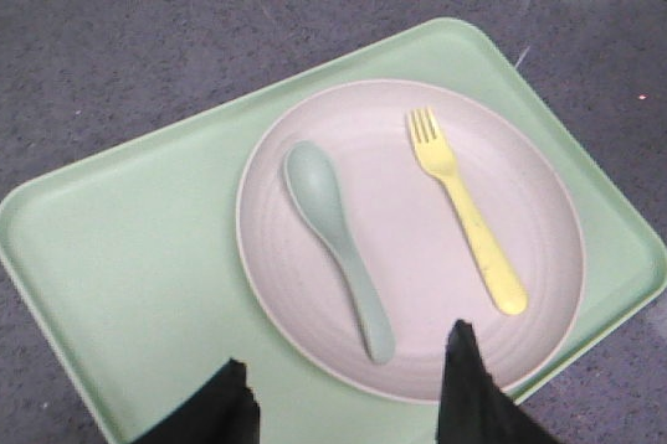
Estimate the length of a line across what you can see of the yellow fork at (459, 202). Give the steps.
Real span ≈ 16.1 cm
Edges: (412, 112), (517, 313)
Apparent span = √((517 - 412)² + (313 - 112)²) = 227 px
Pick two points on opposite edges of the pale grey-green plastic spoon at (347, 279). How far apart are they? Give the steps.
Real span ≈ 14.9 cm
Edges: (298, 142), (377, 363)
Apparent span = √((377 - 298)² + (363 - 142)²) = 235 px
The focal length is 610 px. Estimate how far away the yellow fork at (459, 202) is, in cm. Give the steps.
Depth = focal length · real span / apparent span = 610 · 16.1 / 227 = 43.3 cm
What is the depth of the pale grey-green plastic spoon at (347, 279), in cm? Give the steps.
Depth = focal length · real span / apparent span = 610 · 14.9 / 235 = 38.7 cm
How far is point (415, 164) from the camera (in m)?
0.43
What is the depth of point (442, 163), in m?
0.43
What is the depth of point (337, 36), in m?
0.46
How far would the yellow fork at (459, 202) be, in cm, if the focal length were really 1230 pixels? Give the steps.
Depth = focal length · real span / apparent span = 1230 · 16.1 / 227 = 87.2 cm
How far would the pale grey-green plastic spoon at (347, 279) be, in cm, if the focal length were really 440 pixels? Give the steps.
Depth = focal length · real span / apparent span = 440 · 14.9 / 235 = 27.9 cm
